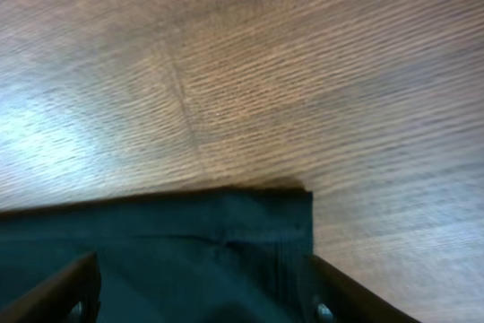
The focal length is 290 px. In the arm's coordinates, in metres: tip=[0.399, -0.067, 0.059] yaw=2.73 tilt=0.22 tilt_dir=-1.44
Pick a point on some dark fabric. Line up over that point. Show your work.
Dark fabric: pixel (201, 251)
Spot straight below the gripper: (219, 195)
Gap right in the picture ≈ -0.009 m
Gap up in the picture ≈ -0.036 m
Picture right, in the arm's axes = (cos(yaw), sin(yaw)) = (cos(2.73), sin(2.73)) = (-0.916, 0.400)
Picture up, in the arm's axes = (-sin(yaw), cos(yaw)) = (-0.400, -0.916)
Move = gap right * picture right + gap up * picture up = -0.009 * (-0.916, 0.400) + (-0.036) * (-0.400, -0.916) = (0.023, 0.029) m
Target = tip + move = (0.399, -0.067) + (0.023, 0.029) = (0.422, -0.038) m
Distance to move = sqrt(0.023^2 + 0.029^2) = 0.037 m
Lined up before the move (within 0.02 m)? 0.037 >= 0.02, so no
